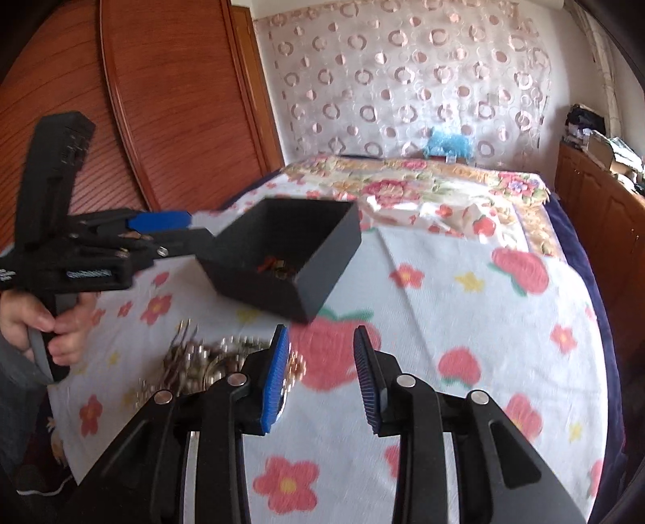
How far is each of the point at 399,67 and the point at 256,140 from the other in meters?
1.223

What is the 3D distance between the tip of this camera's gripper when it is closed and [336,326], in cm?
7.9

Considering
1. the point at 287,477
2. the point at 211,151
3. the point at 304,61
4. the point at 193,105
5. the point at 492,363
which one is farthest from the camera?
the point at 304,61

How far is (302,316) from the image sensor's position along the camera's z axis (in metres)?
0.203

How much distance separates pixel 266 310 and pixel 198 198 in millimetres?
962

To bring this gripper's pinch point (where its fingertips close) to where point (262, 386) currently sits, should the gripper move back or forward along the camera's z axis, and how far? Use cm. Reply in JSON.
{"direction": "back", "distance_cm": 5.5}

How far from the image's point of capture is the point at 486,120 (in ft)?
4.163

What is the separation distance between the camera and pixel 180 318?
24.5cm

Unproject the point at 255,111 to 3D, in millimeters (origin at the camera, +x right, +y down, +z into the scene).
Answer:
(-361, -877, 1121)

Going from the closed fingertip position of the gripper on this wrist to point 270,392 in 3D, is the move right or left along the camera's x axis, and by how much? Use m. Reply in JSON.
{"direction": "left", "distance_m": 0.018}

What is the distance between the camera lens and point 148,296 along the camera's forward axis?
287mm

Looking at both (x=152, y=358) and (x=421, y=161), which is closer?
(x=152, y=358)

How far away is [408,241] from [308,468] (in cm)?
24.9

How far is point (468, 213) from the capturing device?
2.153 ft

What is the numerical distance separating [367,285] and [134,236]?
20.0 cm

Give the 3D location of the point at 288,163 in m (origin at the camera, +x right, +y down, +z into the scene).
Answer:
(-0.330, -1.080, 2.283)

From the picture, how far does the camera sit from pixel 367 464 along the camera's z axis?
0.119 metres

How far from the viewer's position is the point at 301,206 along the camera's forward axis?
281mm

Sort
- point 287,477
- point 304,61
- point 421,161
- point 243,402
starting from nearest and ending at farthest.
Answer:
point 243,402 → point 287,477 → point 421,161 → point 304,61

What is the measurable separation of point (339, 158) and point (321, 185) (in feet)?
1.153

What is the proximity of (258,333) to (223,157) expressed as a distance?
3.628 feet

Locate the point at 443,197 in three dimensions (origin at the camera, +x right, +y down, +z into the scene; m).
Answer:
(0.500, -0.305, 0.896)

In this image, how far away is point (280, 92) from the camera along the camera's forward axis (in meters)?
1.779

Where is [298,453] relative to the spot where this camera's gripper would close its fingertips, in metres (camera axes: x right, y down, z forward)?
(-0.016, 0.082, 0.001)

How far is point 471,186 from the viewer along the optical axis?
3.065ft

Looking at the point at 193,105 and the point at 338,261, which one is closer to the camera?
the point at 338,261

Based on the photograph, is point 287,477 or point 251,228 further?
point 251,228
